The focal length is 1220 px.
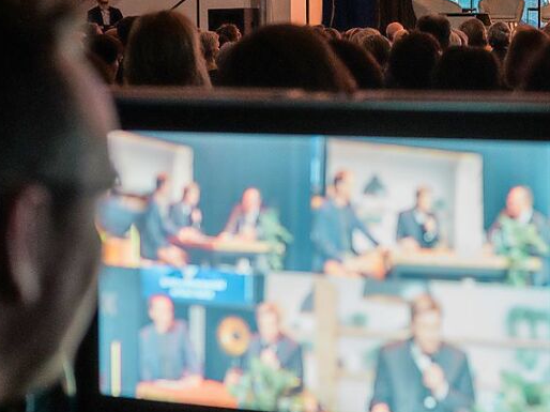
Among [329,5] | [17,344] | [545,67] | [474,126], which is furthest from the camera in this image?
[329,5]

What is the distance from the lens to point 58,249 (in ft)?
3.03

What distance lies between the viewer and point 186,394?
57.5 inches

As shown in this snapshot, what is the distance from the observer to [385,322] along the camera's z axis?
1.32m

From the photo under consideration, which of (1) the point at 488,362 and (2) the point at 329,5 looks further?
(2) the point at 329,5

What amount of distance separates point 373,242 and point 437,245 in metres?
0.07

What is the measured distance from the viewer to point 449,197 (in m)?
1.29

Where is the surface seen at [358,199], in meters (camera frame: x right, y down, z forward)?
(0.09, -0.01, 1.32)

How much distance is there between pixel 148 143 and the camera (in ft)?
4.71

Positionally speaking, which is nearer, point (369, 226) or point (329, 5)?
point (369, 226)

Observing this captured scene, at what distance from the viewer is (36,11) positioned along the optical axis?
96 centimetres

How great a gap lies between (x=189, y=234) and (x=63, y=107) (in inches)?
19.5

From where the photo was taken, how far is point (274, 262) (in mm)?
1364

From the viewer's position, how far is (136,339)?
1.47 m

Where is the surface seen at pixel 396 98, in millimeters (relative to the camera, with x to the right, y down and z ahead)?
(132, -116, 1317)

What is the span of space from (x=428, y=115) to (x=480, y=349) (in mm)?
256

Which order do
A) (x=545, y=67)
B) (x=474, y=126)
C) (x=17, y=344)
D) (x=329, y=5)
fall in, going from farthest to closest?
(x=329, y=5) > (x=545, y=67) > (x=474, y=126) > (x=17, y=344)

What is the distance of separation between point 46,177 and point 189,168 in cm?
51

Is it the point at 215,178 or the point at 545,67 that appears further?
the point at 545,67

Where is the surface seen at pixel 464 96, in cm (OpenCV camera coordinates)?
(21, -12, 132)

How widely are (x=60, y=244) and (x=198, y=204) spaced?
487 millimetres

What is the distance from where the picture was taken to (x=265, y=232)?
4.48 ft

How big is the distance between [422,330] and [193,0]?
45.8ft
